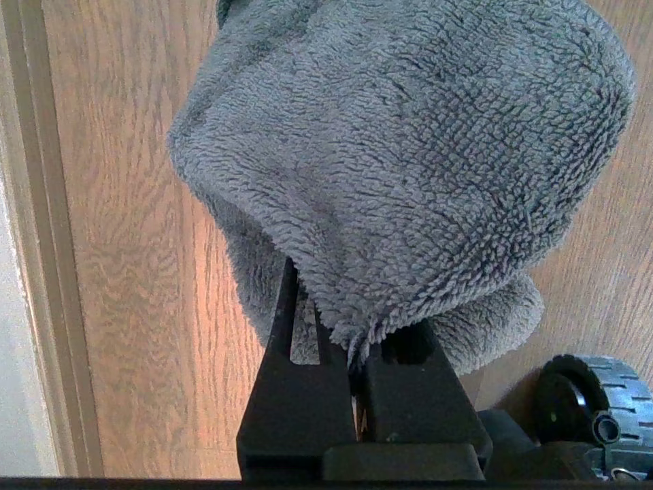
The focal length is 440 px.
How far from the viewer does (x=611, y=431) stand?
415 mm

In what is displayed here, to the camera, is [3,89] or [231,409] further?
[231,409]

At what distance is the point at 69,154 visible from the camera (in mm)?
446

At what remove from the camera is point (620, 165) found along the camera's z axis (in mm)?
473

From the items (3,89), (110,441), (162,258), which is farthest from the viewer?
(110,441)

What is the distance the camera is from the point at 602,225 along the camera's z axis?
501 mm

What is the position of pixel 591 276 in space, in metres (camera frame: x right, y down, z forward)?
(0.307, 0.037, 0.528)

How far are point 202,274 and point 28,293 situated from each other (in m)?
0.181

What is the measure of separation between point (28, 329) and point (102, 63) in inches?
11.40

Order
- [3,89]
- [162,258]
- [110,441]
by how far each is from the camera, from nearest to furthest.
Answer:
[3,89] < [162,258] < [110,441]

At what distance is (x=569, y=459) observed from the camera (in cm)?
36.7

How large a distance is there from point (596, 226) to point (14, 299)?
625mm

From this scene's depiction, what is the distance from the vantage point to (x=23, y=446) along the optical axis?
1.604 feet

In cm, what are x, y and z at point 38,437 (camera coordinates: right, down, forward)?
(-34.8, 23.3, 50.7)

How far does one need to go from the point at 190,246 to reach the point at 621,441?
1.516 ft

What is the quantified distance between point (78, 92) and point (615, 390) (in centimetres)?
60.4

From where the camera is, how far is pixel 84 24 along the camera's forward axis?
39.7 cm

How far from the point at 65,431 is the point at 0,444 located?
0.098 metres

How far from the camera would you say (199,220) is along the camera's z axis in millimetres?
484

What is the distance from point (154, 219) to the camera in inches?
18.94

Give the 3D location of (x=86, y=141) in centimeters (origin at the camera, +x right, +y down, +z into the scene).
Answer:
(-24.7, -10.7, 44.1)
